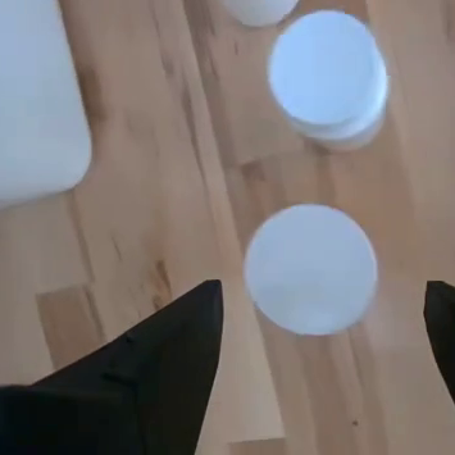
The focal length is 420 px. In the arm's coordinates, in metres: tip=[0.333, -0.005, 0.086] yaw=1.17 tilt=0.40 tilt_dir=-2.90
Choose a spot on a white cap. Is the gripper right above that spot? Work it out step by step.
White cap: pixel (310, 264)
Where the gripper would land: (344, 276)
Error right in the image ~ -0.011 m
Error up in the image ~ 0.004 m
Image right, in the arm's axes = (cos(yaw), sin(yaw)) = (cos(1.17), sin(1.17)) = (0.390, 0.921)
Image up, in the arm's axes = (-sin(yaw), cos(yaw)) = (-0.921, 0.390)
Move = error right * image right + error up * image up = -0.011 * (0.390, 0.921) + 0.004 * (-0.921, 0.390) = (-0.008, -0.009) m
Target = tip + move = (0.333, -0.005) + (-0.008, -0.009) = (0.325, -0.014) m
Distance to move = sqrt((-0.008)**2 + (-0.009)**2) = 0.012 m
Lined up (within 0.02 m)? 0.012 < 0.02, so yes
